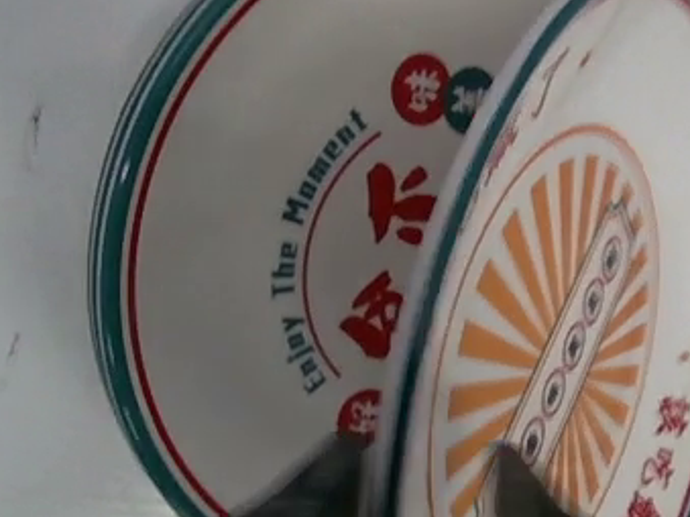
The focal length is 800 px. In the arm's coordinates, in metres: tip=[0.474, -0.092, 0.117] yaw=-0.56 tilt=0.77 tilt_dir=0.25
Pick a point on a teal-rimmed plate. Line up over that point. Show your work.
Teal-rimmed plate: pixel (243, 257)
Spot straight below the gripper: (275, 346)
Error right in the image ≈ -0.007 m
Error up in the image ≈ 0.024 m
Image right, in the arm's axes = (cos(yaw), sin(yaw)) = (cos(-0.56), sin(-0.56)) = (0.847, -0.531)
Image up, in the arm's axes = (-sin(yaw), cos(yaw)) = (0.531, 0.847)
Move = error right * image right + error up * image up = -0.007 * (0.847, -0.531) + 0.024 * (0.531, 0.847) = (0.007, 0.024) m
Target = tip + move = (0.474, -0.092) + (0.007, 0.024) = (0.481, -0.068) m
Distance to move = sqrt(0.007^2 + 0.024^2) = 0.025 m
Lined up before the move (within 0.02 m)? 0.025 >= 0.02, so no
